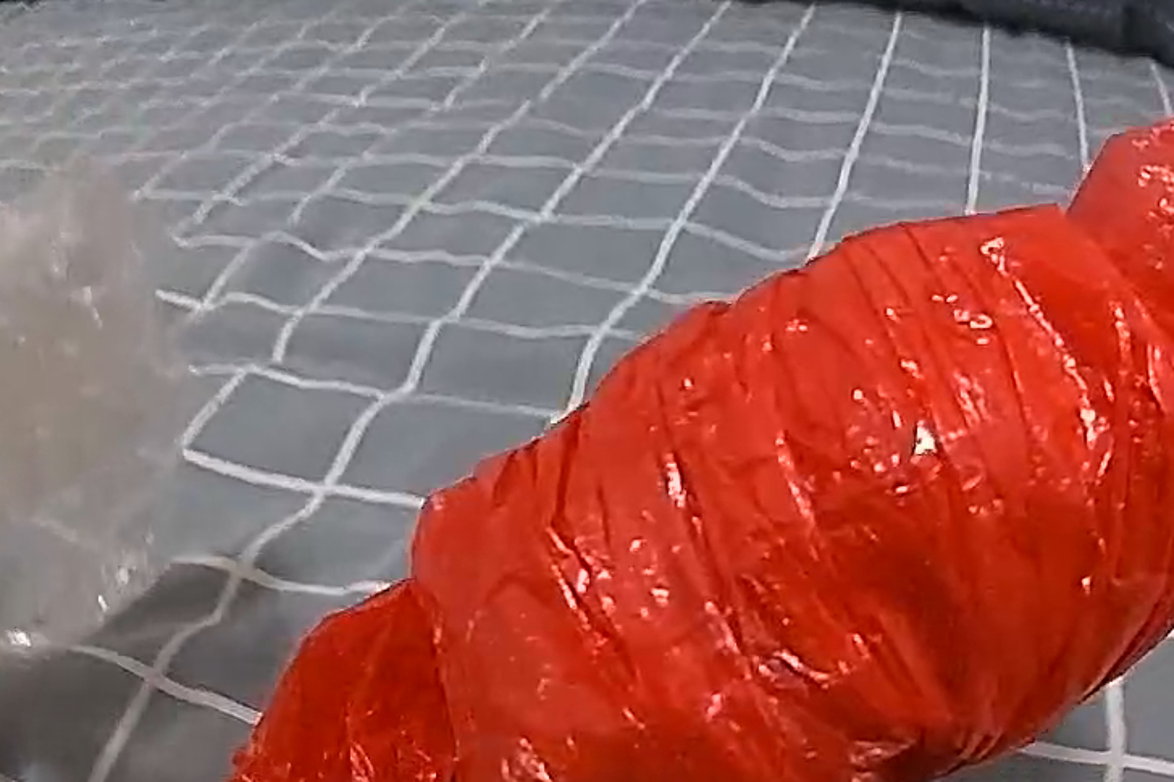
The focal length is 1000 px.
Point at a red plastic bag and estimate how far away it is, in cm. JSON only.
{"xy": [872, 512], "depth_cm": 7.9}
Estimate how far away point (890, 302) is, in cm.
8.6
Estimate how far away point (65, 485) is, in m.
0.136
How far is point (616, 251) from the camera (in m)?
0.323
